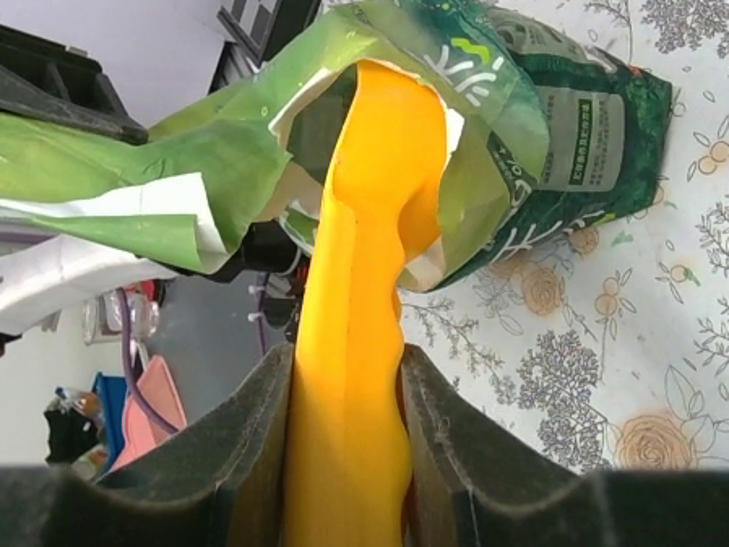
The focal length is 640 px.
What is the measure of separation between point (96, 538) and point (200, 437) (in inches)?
1.98

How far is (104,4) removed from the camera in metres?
0.697

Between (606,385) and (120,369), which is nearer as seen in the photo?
(606,385)

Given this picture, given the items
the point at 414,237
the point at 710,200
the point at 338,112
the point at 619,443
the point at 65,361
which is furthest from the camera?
the point at 65,361

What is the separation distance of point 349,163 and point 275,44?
48.9cm

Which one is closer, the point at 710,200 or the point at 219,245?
the point at 219,245

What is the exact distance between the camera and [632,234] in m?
0.326

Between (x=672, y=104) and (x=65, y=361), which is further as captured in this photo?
(x=65, y=361)

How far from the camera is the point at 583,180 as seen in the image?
0.290 meters

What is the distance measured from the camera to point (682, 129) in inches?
12.12

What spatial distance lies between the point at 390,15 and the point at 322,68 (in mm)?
42

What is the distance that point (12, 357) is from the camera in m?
2.622

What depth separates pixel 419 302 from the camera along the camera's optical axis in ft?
1.504

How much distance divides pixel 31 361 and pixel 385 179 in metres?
2.862

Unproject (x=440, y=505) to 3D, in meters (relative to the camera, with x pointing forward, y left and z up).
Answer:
(0.071, -0.008, -0.026)

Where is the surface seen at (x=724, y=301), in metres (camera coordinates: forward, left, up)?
(0.286, -0.161, -0.012)

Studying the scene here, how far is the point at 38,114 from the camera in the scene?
0.242m

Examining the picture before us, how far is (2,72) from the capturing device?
0.808ft

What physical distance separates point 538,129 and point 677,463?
0.180 metres

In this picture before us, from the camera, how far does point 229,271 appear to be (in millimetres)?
550

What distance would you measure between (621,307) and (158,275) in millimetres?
380

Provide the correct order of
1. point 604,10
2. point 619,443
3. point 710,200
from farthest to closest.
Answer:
point 604,10 → point 619,443 → point 710,200

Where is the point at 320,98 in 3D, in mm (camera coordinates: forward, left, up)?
(228, 16, 63)
